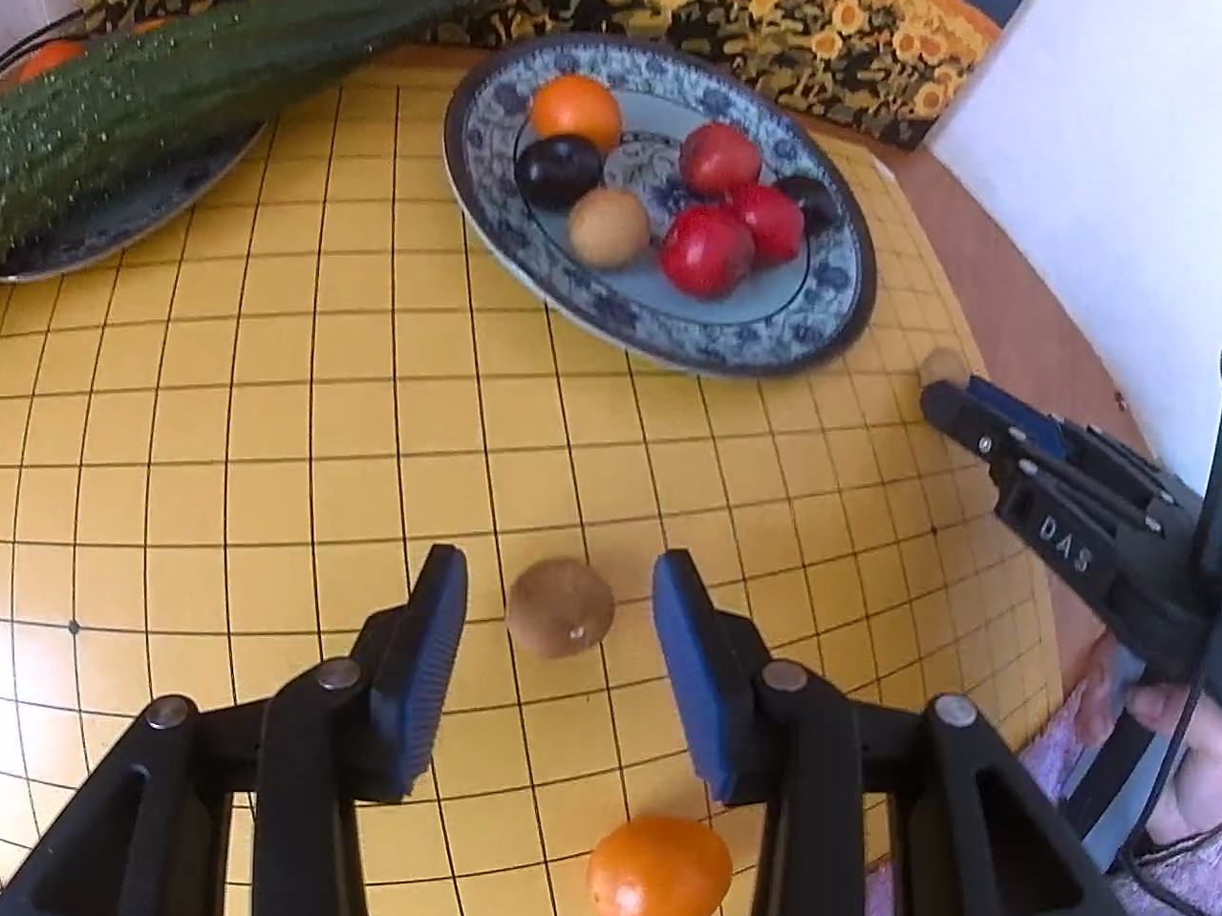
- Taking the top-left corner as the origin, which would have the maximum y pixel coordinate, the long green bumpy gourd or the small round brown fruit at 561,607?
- The small round brown fruit
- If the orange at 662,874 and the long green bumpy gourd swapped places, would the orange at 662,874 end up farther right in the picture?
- No
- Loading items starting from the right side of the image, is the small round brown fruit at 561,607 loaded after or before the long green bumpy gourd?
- Before
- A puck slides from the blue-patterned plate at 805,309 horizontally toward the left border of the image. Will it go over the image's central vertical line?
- Yes
